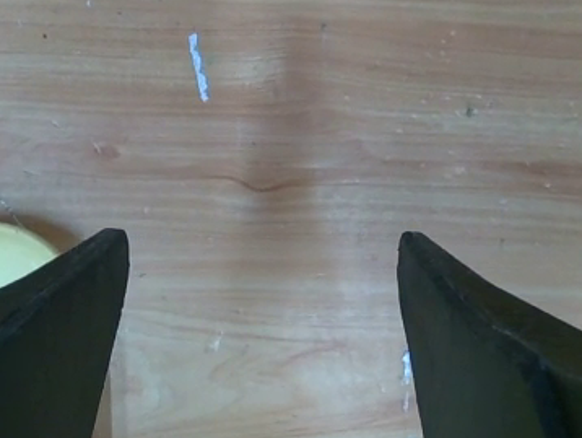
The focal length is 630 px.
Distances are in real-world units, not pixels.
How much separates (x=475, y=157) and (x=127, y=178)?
0.136 metres

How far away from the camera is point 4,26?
23.2 centimetres

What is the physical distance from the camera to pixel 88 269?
120 millimetres

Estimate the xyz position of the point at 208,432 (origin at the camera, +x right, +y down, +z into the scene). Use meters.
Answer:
(-0.032, 0.082, 0.252)

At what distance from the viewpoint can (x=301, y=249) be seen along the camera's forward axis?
24.9 cm

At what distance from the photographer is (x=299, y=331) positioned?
252 millimetres

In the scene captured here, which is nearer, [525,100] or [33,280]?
[33,280]

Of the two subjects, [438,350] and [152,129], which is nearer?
[438,350]

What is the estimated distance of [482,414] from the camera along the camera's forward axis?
89mm

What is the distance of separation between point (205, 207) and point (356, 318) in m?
0.073

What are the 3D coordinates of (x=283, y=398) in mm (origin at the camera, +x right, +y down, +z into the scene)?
(-3, 69, 254)

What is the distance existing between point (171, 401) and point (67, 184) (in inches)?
3.63

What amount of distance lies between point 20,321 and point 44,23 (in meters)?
0.175

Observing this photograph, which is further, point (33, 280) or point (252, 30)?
point (252, 30)

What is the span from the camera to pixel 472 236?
0.833 ft

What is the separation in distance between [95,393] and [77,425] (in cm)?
1.1

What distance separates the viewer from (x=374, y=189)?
24.9 centimetres

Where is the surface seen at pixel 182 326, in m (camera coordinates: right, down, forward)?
(-0.042, 0.041, 0.248)

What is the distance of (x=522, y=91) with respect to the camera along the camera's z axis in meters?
0.250

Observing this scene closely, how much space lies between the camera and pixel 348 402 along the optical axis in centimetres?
25.6

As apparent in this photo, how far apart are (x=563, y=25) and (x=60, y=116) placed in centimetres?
20.1
